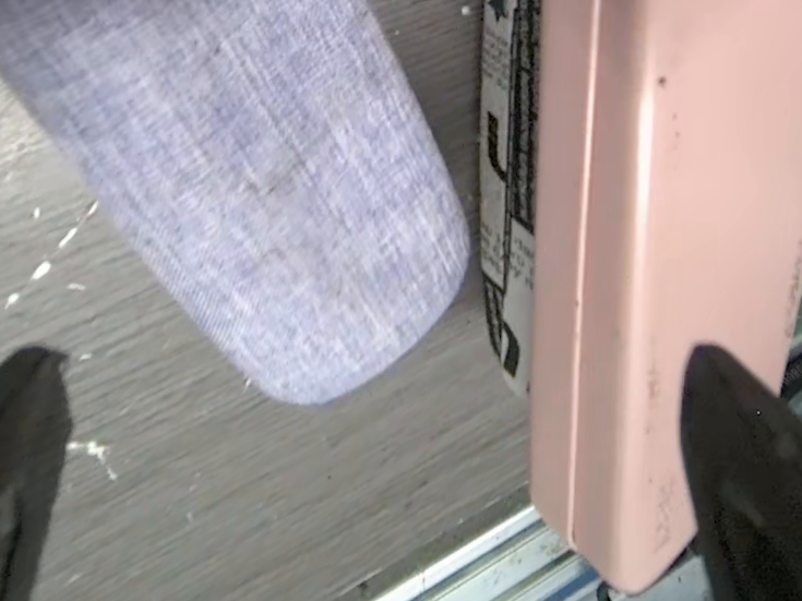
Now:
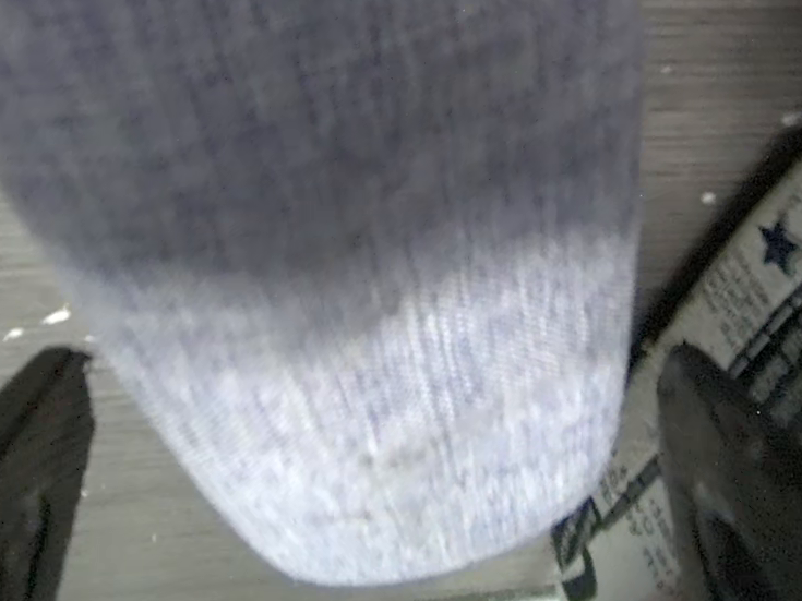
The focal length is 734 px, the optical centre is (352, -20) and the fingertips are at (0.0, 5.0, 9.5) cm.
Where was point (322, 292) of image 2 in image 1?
[164, 36]
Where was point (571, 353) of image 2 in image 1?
[358, 78]
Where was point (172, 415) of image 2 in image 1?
[114, 183]
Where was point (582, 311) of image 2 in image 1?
[348, 43]
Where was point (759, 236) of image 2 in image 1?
[490, 7]
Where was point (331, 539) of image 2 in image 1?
[267, 292]
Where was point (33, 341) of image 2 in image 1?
[27, 308]
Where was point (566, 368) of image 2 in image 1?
[361, 91]
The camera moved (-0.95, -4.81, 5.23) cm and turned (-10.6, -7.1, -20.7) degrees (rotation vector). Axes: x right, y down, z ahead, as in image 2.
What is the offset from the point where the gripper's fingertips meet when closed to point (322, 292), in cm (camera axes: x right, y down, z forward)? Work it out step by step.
Same point in image 1: (164, 36)
Lens distortion: small
With the camera's turn undone = (164, 36) rotated by (10.6, 7.1, 20.7) degrees = (272, -150)
Parallax in y = -150 - 292 = -442 px
Pixels from centre = -150 - (-20) = -130 px
Depth = (focal length * move down - pixels from centre * move ahead) / parallax = (734 * (-4.81) - (-130) * 5.23) / (-442) = (-3530.54 - (-679.9)) / (-442) = -2850.64 / (-442) = 6.4 cm
Right of the camera = (x - centre x) * depth / focal length = (322 - 352) * 6.4 / 734 = -0.3 cm
Down from the camera = (y - centre y) * depth / focal length = (292 - (-20)) * 6.4 / 734 = 2.7 cm
From the fingertips = (right, down, depth) - fingertips = (-0.3, 2.7, 6.4) - (0.0, 5.0, 9.5) = (-0.3, -2.3, -3.1) cm
Would closing now pinch that exact spot? no
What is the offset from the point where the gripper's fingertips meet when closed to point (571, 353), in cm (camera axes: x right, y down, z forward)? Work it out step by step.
Same point in image 1: (358, 78)
Lens distortion: small
With the camera's turn undone = (358, 78) rotated by (10.6, 7.1, 20.7) degrees = (437, -43)
Parallax in y = -43 - 353 = -396 px
Pixels from centre = -43 - (-20) = -23 px
Depth = (focal length * move down - pixels from centre * move ahead) / parallax = (734 * (-4.81) - (-23) * 5.23) / (-396) = (-3530.54 - (-120.29)) / (-396) = -3410.25 / (-396) = 8.6 cm
Right of the camera: about 2.6 cm
Down from the camera: about 4.1 cm
From the fingertips = (right, down, depth) - fingertips = (2.6, 4.1, 8.6) - (0.0, 5.0, 9.5) = (2.6, -0.9, -0.9) cm
Would closing now pinch that exact spot? maybe
